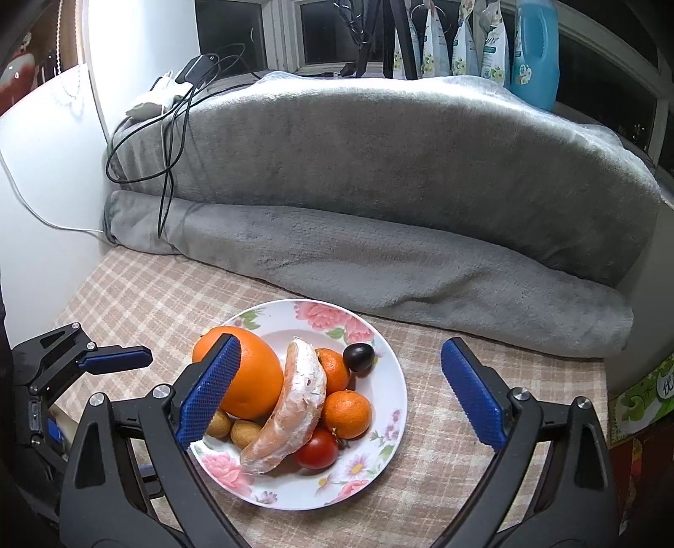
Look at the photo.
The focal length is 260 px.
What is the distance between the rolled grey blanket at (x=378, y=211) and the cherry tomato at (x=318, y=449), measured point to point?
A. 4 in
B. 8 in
B
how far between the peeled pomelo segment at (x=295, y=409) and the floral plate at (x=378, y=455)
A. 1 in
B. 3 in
B
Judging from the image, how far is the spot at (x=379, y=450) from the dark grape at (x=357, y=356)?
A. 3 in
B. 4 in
A
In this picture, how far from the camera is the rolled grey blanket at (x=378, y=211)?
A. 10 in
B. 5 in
A
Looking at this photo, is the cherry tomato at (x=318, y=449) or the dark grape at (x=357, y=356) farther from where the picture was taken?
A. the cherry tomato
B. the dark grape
B
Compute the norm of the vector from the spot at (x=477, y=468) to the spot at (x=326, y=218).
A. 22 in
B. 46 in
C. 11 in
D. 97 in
C
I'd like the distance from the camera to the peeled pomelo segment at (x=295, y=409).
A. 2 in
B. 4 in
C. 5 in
C
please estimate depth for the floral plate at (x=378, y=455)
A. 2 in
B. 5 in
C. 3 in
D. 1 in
B
